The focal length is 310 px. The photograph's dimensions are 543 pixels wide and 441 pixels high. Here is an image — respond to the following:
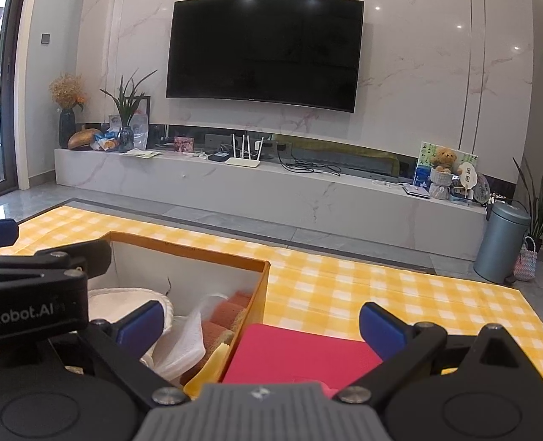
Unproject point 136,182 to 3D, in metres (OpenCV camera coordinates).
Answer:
(-0.909, -0.264, 1.995)

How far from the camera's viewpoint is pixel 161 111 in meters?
2.056

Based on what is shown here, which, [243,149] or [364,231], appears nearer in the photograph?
[364,231]

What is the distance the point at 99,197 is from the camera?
6.557ft

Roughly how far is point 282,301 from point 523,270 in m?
1.724

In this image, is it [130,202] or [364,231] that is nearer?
[364,231]

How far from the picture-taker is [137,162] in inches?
76.70

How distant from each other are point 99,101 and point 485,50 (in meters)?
2.790

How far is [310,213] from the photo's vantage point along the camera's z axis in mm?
1779

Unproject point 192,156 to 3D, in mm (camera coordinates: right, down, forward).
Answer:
(-503, -411, 1951)

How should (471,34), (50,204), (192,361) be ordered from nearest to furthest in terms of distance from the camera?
(192,361)
(471,34)
(50,204)

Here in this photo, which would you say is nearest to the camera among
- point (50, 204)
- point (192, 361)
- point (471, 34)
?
point (192, 361)

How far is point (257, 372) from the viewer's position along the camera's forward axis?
0.200 m

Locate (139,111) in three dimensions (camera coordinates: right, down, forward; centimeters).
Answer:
(-95.1, -80.2, 206.8)

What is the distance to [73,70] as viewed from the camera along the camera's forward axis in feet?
7.009

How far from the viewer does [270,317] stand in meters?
0.434

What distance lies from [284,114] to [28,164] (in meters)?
2.106

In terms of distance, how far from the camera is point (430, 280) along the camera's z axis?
0.564 metres

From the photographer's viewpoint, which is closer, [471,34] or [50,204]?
[471,34]

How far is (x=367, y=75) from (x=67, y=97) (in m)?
2.188

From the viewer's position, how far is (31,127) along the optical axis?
195.0cm

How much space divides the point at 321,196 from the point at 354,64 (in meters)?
0.779

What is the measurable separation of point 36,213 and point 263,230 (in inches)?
58.98
